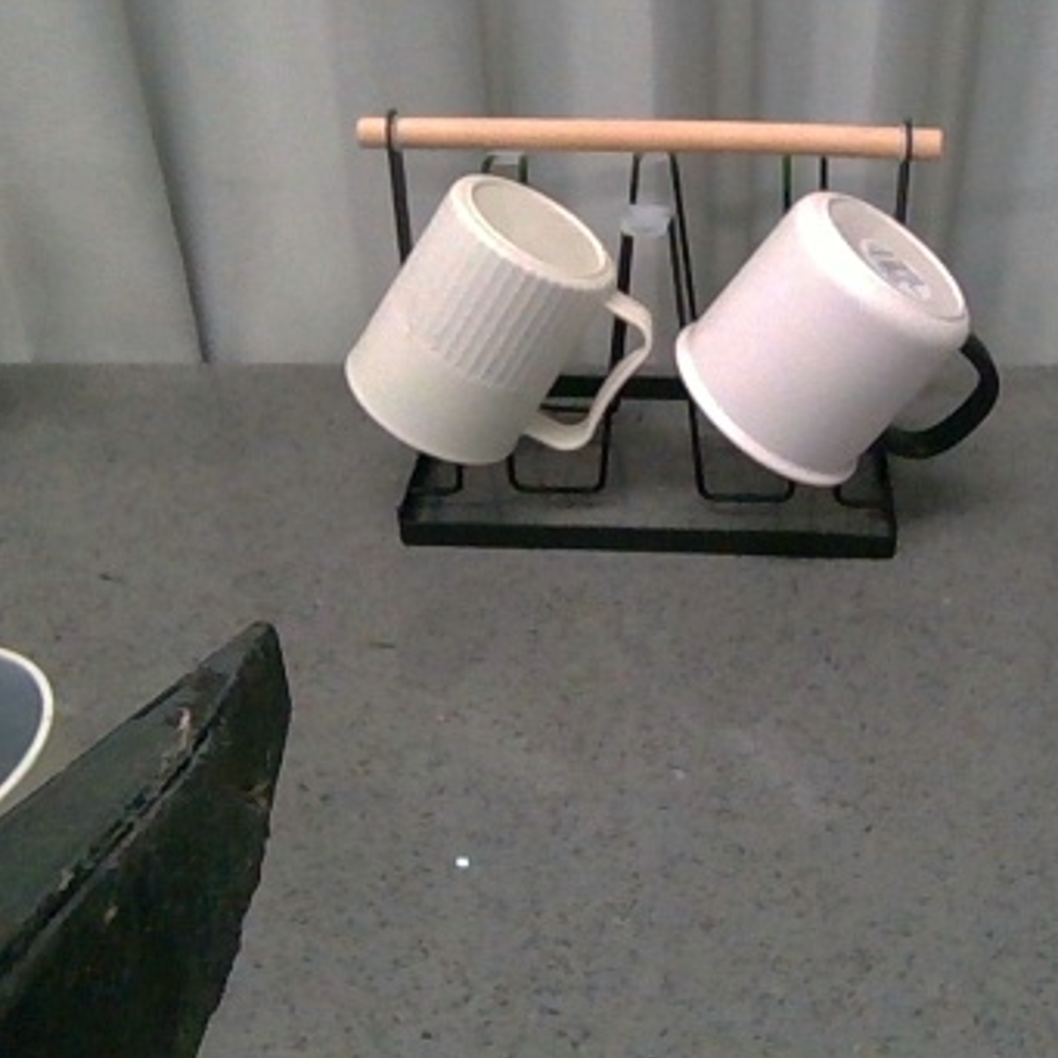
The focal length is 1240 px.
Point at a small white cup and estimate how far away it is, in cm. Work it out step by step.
Location: (504, 283)
Edges: (432, 453), (581, 221)
Size in pixels = sqrt((581 - 432)^2 + (453 - 221)^2) = 276 px
Real size ≈ 11.5 cm
Distance from the camera = focal length * real size / size in pixels = 1240 * 11.5 / 276 = 51.7 cm
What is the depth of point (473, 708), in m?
0.477
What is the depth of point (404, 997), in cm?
37.4
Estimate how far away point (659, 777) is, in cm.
44.9
